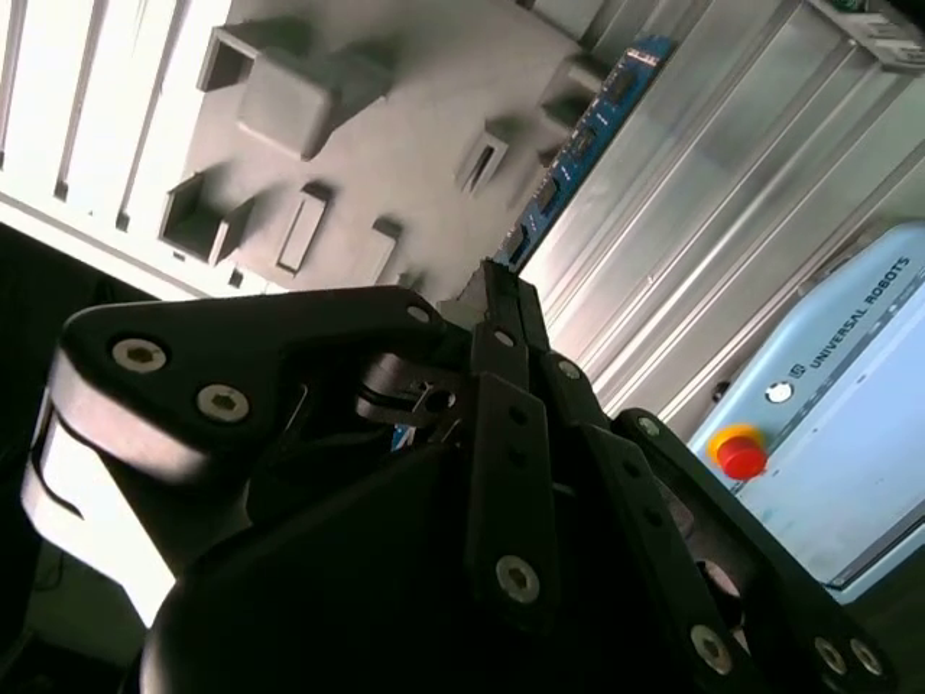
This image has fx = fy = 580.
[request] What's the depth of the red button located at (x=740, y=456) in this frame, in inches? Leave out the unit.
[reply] 14.6
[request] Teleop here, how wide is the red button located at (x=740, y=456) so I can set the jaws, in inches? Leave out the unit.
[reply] 1.1
